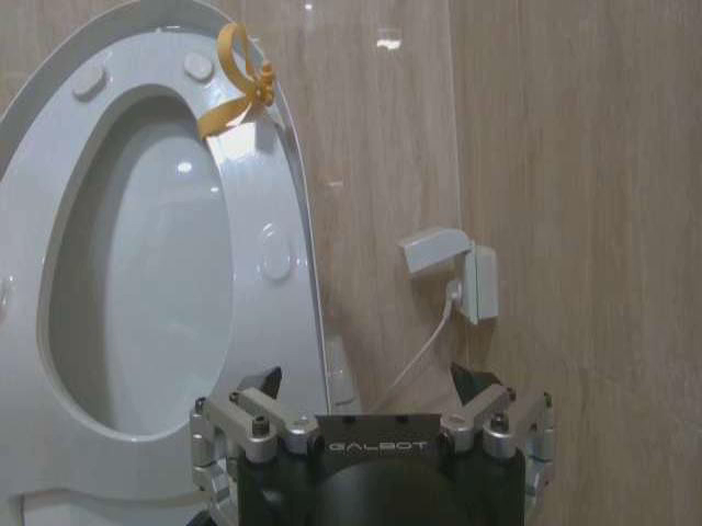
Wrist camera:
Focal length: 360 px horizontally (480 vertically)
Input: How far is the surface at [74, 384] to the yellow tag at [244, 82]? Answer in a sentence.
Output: The Euclidean distance from the surface at [74, 384] to the yellow tag at [244, 82] measures 30.2cm.
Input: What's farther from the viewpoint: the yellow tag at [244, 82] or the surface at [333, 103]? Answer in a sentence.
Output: Of the yellow tag at [244, 82] and the surface at [333, 103], the camera is farther from the surface at [333, 103].
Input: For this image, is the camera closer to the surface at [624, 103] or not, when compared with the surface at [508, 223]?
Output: Yes
